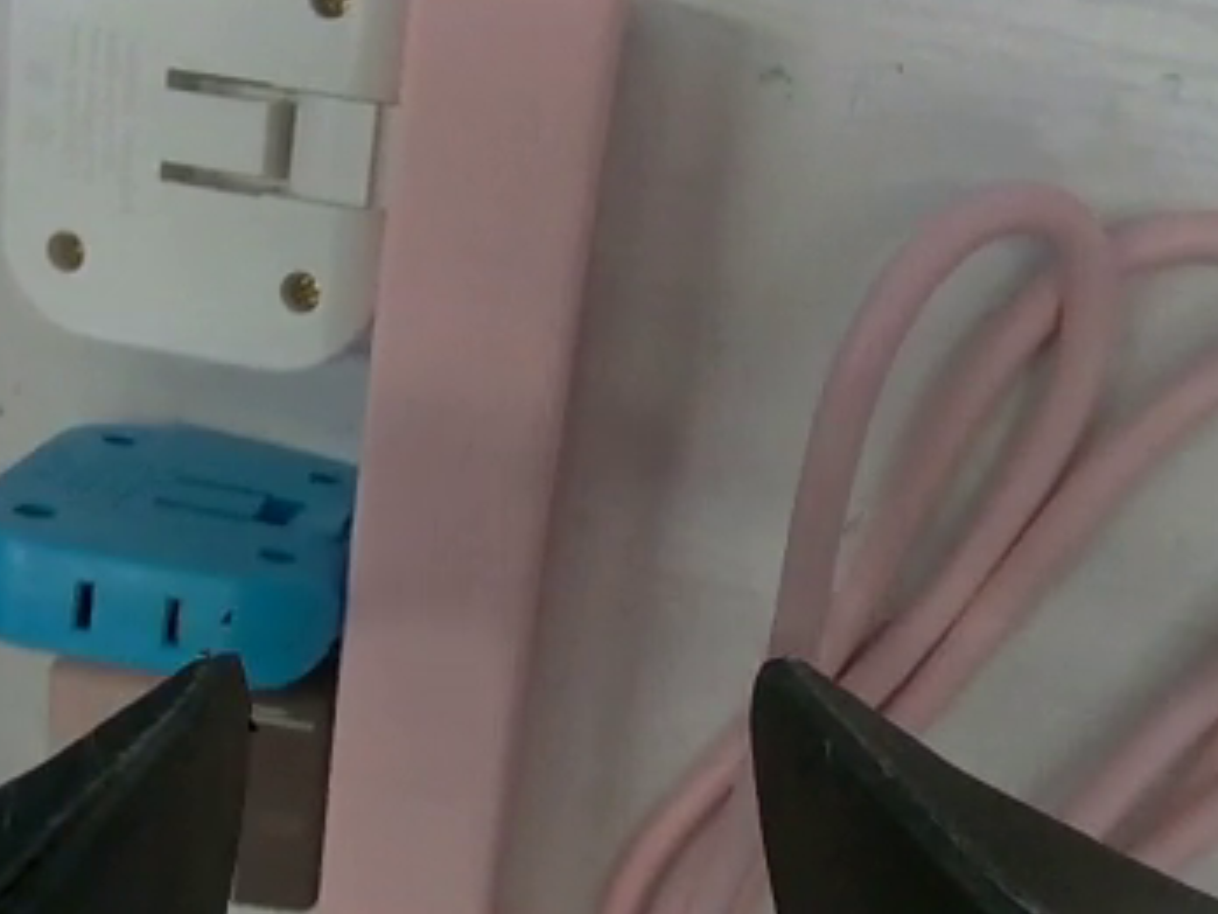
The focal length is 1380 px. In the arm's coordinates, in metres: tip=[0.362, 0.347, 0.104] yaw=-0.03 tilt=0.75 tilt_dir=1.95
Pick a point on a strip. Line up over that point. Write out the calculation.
Strip: pixel (467, 548)
Spot straight below the gripper: (684, 538)
Error right in the image ~ -0.021 m
Error up in the image ~ 0.005 m
Image right, in the arm's axes = (cos(yaw), sin(yaw)) = (cos(-0.03), sin(-0.03)) = (1.000, -0.030)
Image up, in the arm's axes = (-sin(yaw), cos(yaw)) = (0.030, 1.000)
Move = error right * image right + error up * image up = -0.021 * (1.000, -0.030) + 0.005 * (0.030, 1.000) = (-0.021, 0.006) m
Goal = tip + move = (0.362, 0.347) + (-0.021, 0.006) = (0.341, 0.353) m
Distance to move = sqrt((-0.021)**2 + 0.006**2) = 0.022 m
Lined up before the move (within 0.02 m)? 0.022 >= 0.02, so no
